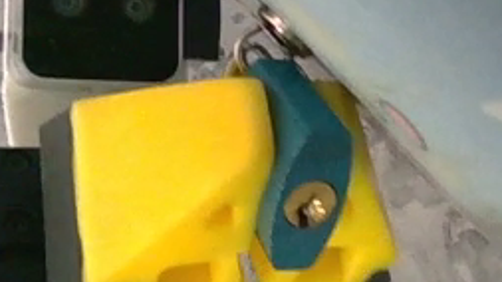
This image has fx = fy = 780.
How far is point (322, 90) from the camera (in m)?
0.119
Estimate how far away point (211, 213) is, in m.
0.114
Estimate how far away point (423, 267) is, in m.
0.419
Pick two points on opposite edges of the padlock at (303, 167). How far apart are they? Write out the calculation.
Physical size ~ 3.1 cm
Opposite edges: (299, 70), (309, 266)
Apparent size = sqrt((309 - 299)**2 + (266 - 70)**2) = 196 px
